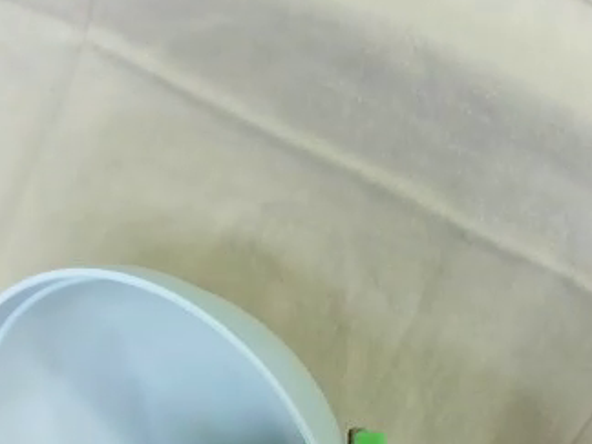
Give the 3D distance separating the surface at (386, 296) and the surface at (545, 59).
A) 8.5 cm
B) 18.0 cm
A
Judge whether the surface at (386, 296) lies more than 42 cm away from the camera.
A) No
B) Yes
A
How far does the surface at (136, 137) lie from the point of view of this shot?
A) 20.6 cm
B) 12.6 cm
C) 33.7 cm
A
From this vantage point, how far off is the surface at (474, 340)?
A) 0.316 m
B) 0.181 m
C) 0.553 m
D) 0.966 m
B
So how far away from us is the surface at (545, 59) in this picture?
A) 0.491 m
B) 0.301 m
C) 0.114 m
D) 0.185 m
D
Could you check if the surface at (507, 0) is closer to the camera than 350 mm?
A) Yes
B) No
A
